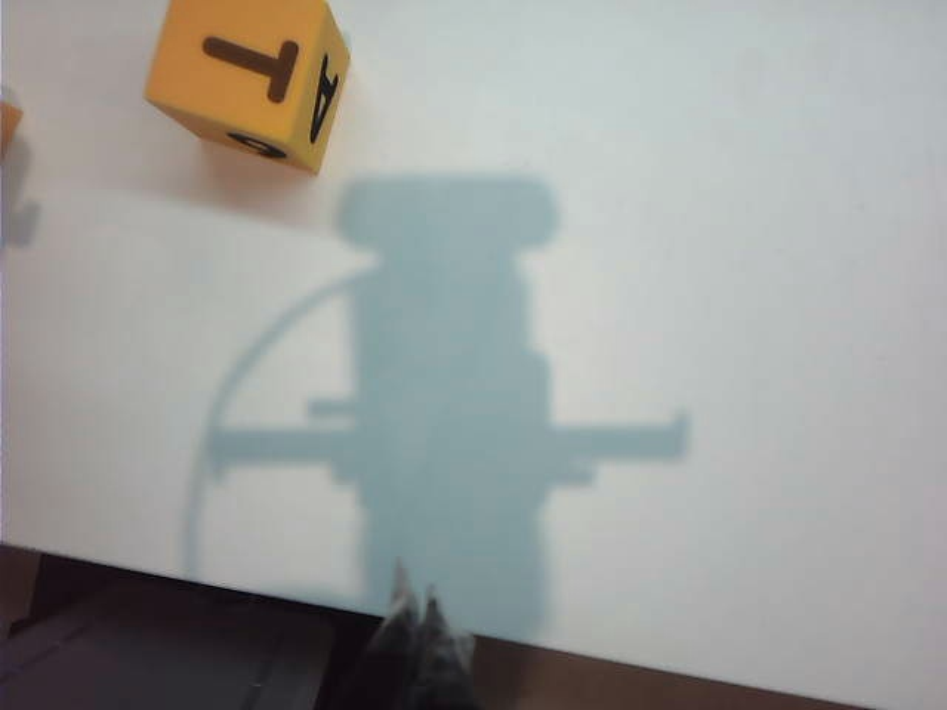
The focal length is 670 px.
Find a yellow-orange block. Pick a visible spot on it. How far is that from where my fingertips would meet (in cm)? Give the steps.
Where the fingertips would meet: at (419, 614), depth ≈ 9.6 cm
Yellow-orange block: at (247, 73), depth ≈ 22.8 cm
Forward = object depth − fingertip depth = 22.8 − 9.6 = 13.2 cm
Right of the fingertips ≈ -7.0 cm
Down from the fingertips ≈ -13.1 cm
Distance = √(forward² + right² + down²) = √(13.2² + (-7.0)² + (-13.1)²) = 19.9 cm
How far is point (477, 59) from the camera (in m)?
0.280
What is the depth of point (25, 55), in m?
0.273
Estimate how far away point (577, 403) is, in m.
0.288
